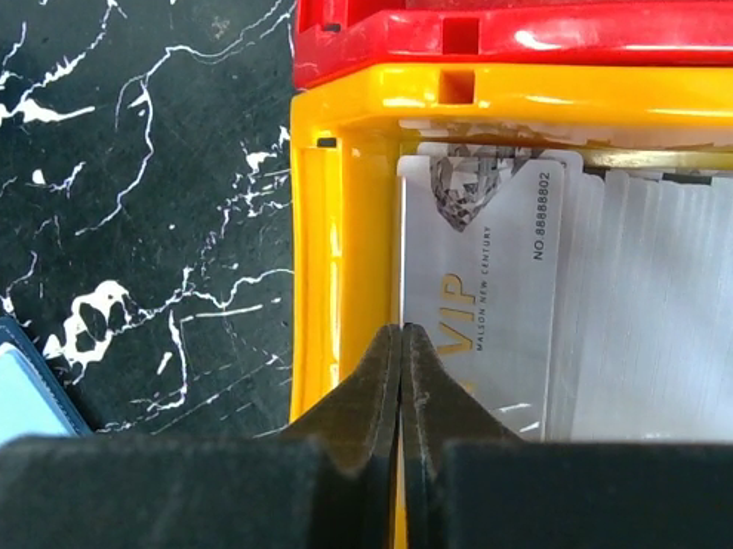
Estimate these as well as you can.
| the point at (x=674, y=511) depth estimate | 0.030 meters |
| farther from camera (the point at (x=34, y=159) vs the point at (x=641, y=8)) | the point at (x=34, y=159) |
| depth at the point at (x=307, y=385) | 0.178 meters |
| the point at (x=490, y=240) depth estimate | 0.172 meters |
| range to the point at (x=590, y=233) | 0.162 meters |
